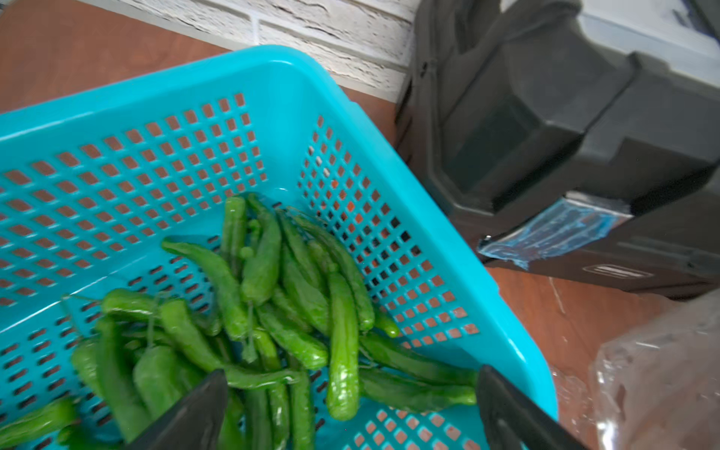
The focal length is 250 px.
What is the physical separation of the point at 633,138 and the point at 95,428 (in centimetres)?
33.2

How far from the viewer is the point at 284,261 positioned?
0.650 feet

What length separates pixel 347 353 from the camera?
0.166 metres

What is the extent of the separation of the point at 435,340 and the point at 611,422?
0.709 feet

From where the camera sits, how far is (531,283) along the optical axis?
0.267 m

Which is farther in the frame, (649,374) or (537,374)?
(649,374)

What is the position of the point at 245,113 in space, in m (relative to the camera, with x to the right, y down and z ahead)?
(-0.081, -0.080, 0.184)

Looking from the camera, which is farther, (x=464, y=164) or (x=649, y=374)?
(x=649, y=374)

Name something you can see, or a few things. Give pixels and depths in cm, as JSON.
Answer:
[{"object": "teal basket", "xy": [156, 78], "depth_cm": 14.5}]

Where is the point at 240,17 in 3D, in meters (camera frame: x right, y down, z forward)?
(-0.134, -0.234, 0.296)

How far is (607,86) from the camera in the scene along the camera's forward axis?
9.8 centimetres

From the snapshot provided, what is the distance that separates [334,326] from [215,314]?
3.40 inches

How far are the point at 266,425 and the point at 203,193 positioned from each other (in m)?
0.166

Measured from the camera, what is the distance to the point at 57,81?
0.239 metres

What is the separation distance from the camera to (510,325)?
0.133 meters

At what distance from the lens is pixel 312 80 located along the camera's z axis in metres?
0.168

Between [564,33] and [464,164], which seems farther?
[464,164]

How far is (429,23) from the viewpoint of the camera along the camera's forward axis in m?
0.197
